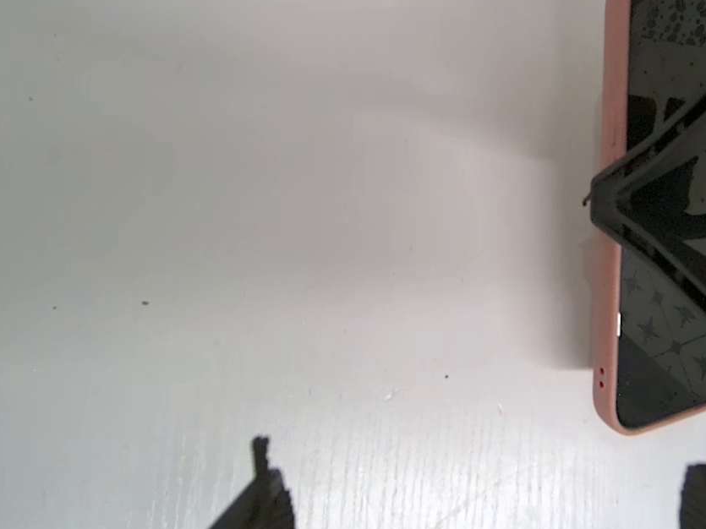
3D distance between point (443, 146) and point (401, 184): 2.1 cm.
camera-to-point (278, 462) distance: 21.1 cm.
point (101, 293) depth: 20.4 cm.
